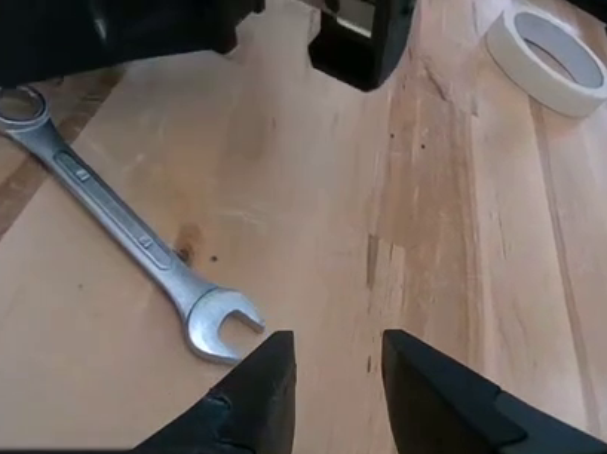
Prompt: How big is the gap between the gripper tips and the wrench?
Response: 0.087 metres

